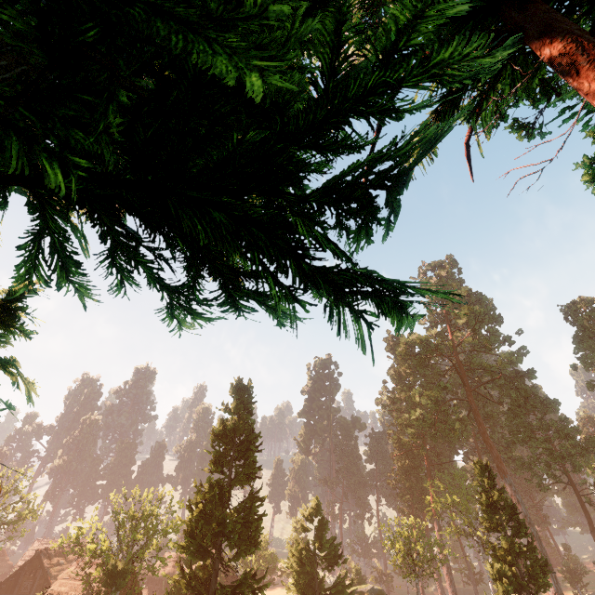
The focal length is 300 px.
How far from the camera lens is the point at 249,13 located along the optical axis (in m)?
0.98

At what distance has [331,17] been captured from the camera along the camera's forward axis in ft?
4.16

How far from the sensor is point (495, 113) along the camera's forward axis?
377 inches

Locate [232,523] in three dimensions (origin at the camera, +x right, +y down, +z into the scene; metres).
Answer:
(-5.33, 18.69, 24.56)

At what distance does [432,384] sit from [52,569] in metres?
63.4

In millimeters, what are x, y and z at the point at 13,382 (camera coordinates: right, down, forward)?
(-3425, 1026, 3588)

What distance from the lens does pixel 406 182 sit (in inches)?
110

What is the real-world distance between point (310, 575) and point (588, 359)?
47461 millimetres

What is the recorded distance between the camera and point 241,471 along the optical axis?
25703 millimetres

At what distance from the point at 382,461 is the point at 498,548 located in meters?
46.9

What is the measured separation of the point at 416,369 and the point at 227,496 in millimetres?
38697

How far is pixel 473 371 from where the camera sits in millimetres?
51750

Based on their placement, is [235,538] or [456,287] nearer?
[235,538]

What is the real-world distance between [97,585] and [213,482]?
19518mm

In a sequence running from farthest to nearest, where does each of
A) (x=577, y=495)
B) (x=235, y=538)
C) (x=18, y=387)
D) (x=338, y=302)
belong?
(x=577, y=495) > (x=235, y=538) > (x=18, y=387) > (x=338, y=302)

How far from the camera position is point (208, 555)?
23.3 meters

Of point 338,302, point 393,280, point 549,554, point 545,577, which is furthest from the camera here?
point 549,554

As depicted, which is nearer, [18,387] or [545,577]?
[18,387]

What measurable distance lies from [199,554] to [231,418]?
9.93 metres

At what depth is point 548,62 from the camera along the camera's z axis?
4664mm

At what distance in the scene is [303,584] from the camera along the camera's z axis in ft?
94.5

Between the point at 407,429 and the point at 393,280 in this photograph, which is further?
the point at 407,429

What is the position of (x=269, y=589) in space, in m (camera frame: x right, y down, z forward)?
(-5.89, 60.72, 61.78)
